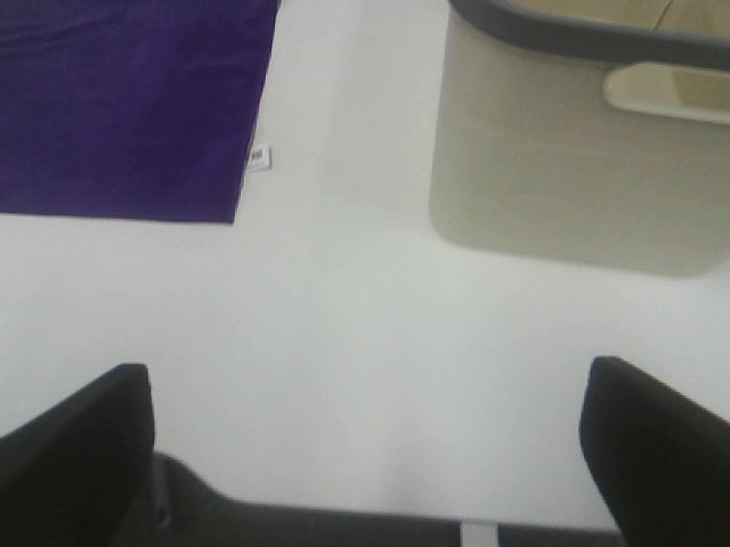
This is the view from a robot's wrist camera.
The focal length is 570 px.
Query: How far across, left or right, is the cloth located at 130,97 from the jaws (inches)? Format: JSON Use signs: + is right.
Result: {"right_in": -7.4}
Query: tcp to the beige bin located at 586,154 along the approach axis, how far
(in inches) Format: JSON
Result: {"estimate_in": 7.5}
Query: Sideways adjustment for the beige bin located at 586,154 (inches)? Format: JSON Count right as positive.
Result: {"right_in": 4.6}
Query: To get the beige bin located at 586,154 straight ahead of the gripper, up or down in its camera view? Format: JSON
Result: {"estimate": "up"}
